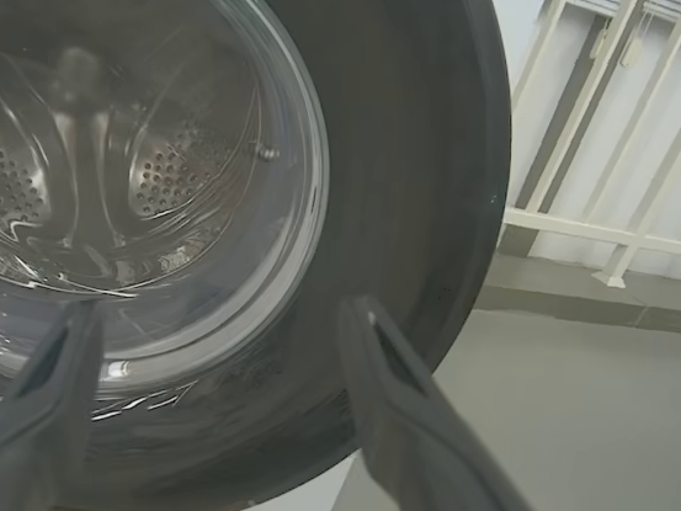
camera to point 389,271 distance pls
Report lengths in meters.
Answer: I'd estimate 0.449 metres.
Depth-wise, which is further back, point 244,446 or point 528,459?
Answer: Point 528,459 is deeper.
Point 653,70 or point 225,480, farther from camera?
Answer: Probably point 653,70.
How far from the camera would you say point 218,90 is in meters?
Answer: 0.408 metres, roughly.
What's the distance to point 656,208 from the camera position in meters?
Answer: That's 1.766 metres.
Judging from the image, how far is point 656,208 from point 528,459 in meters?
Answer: I get 0.934 metres.
